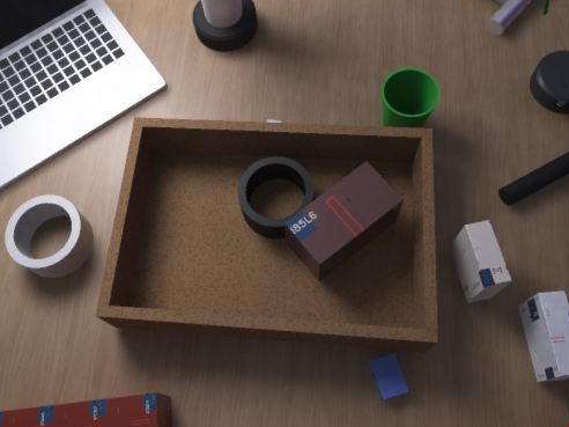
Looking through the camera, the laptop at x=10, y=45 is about 0.872 m away.
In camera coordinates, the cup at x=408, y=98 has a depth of 0.794 m.
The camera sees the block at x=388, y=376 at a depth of 0.680 m.
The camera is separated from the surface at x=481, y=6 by 0.879 m.
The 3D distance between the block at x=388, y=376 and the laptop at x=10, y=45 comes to 0.726 m.
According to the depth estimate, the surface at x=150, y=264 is 0.753 m from the camera.
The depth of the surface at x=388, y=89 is 0.760 m.
